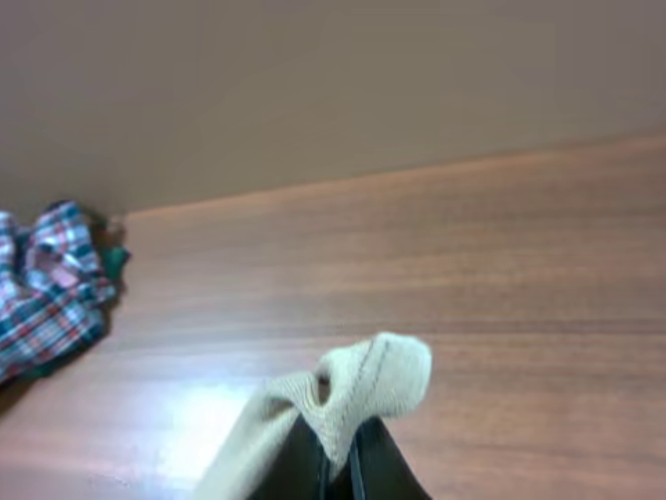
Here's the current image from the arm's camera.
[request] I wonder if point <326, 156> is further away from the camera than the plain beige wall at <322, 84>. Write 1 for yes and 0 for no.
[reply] 1
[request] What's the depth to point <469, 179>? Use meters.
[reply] roughly 0.52 m
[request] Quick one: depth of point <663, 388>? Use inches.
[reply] roughly 13 in
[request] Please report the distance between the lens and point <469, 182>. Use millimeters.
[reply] roughly 523 mm
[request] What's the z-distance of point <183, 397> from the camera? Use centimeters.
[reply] roughly 49 cm
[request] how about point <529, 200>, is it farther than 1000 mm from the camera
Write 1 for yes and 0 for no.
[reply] 0
